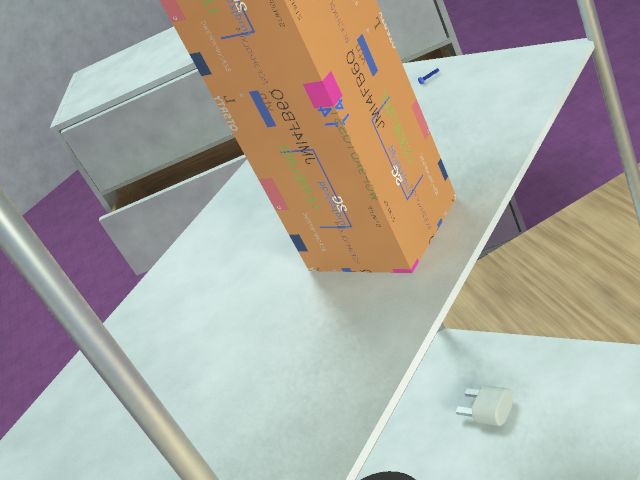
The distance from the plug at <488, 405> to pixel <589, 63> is 224 centimeters.
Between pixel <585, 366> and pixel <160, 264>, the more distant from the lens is pixel <585, 366>.
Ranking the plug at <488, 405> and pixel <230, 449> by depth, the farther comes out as the plug at <488, 405>.
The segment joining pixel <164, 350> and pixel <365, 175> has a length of 17 centimeters.
